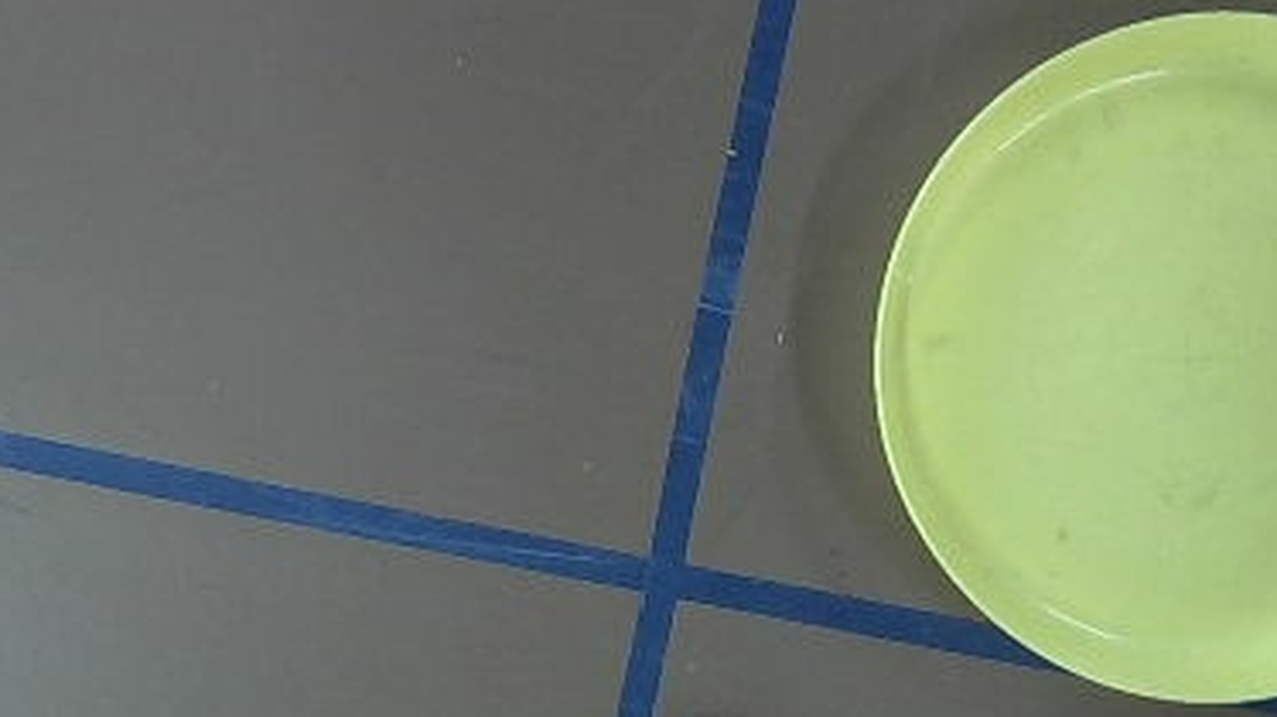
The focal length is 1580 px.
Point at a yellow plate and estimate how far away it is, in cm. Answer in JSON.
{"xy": [1196, 315], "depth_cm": 43.7}
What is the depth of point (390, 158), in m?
0.439
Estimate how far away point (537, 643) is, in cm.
44.4
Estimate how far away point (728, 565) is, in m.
0.443
